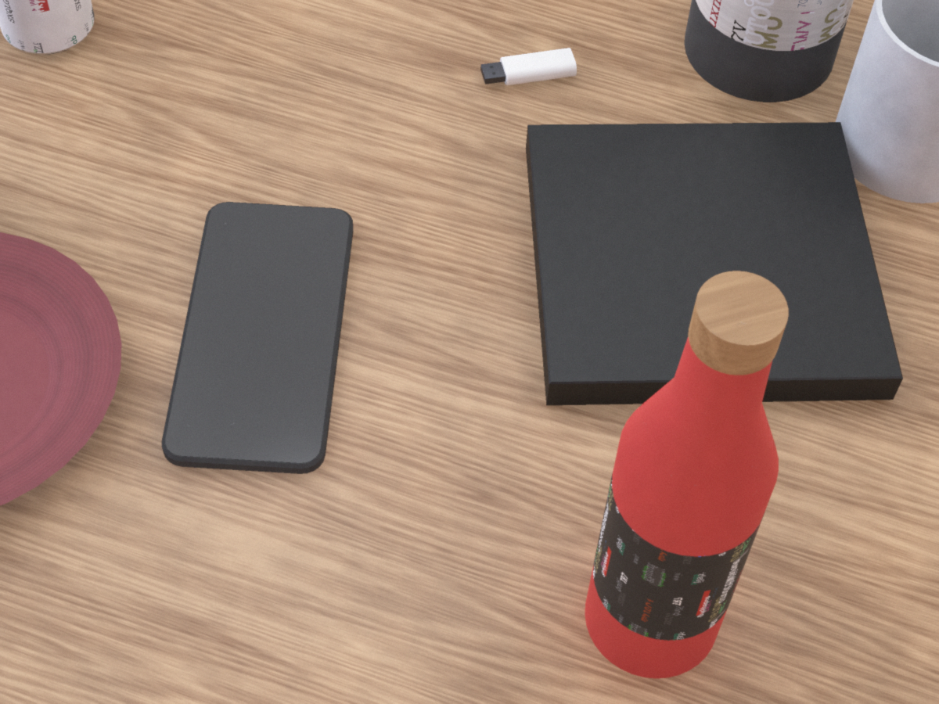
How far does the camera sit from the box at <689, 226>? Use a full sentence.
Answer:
The range from the camera to the box at <689, 226> is 788 millimeters.
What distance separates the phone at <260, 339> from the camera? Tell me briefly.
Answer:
The camera depth at the phone at <260, 339> is 754 millimeters.
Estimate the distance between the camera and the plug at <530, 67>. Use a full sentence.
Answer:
By my estimate, the plug at <530, 67> is 865 millimeters from the camera.
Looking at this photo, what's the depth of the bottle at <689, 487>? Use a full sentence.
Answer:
In this image, the depth of the bottle at <689, 487> is roughly 544 millimeters.
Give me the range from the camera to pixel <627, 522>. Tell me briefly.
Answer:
By my estimate, pixel <627, 522> is 579 millimeters from the camera.
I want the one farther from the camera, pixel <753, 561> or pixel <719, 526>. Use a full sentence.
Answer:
Between pixel <719, 526> and pixel <753, 561>, the one that lies farther from the camera is pixel <753, 561>.
